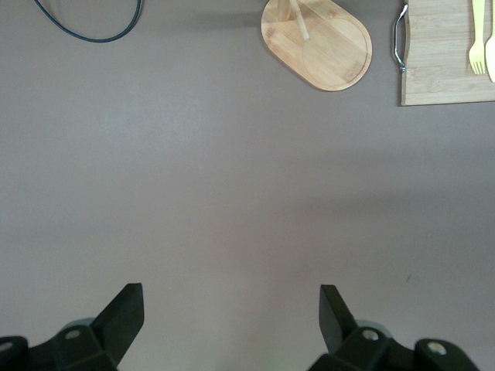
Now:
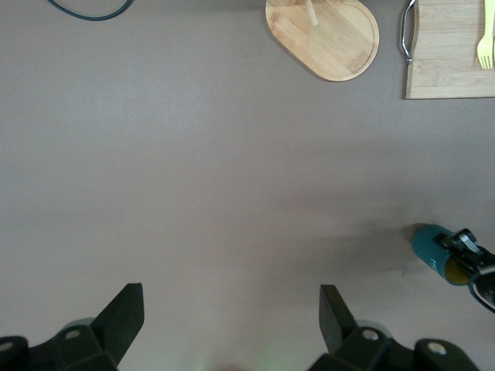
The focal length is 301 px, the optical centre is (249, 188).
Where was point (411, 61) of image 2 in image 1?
[404, 69]
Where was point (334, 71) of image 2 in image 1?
[329, 81]
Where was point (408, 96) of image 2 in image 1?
[404, 103]
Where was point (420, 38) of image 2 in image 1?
[412, 47]
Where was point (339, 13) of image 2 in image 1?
[332, 26]
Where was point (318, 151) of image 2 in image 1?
[317, 159]
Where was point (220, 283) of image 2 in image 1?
[225, 291]
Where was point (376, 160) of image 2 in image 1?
[375, 166]
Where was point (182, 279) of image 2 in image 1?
[187, 288]
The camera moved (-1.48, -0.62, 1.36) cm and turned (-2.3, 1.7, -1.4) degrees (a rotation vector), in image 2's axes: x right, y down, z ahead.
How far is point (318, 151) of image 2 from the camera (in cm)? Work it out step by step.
Match in image 1: (317, 159)
Lens distortion: small
Corrected for the turn = (317, 159) rotated by (2.3, -1.7, 1.4) degrees = (309, 149)
Disparity in x = 309 − 318 = -9 px, too small to triangulate
Depth by eye ≈ 58.3 cm
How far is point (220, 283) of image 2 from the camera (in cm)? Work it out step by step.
Match in image 1: (225, 291)
Lens distortion: small
Corrected for the turn = (225, 291) rotated by (2.3, -1.7, 1.4) degrees = (214, 277)
Disparity in x = 214 − 220 = -6 px, too small to triangulate
Depth by eye ≈ 64.4 cm
